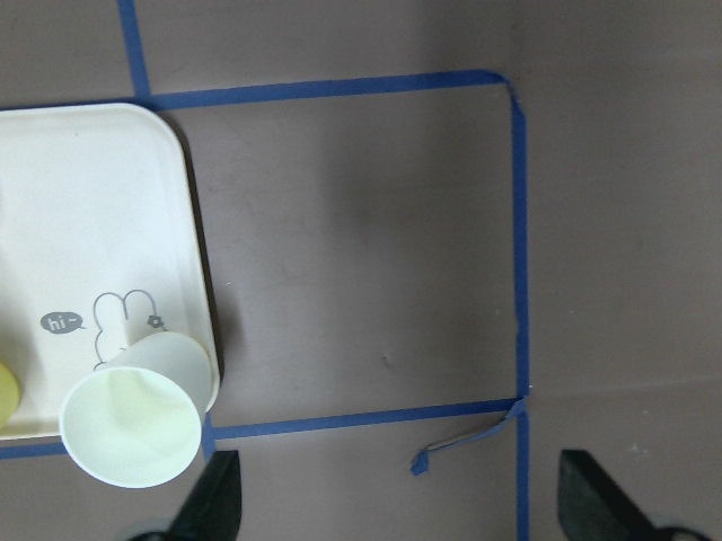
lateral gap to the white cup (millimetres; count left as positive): 170
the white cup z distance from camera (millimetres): 352
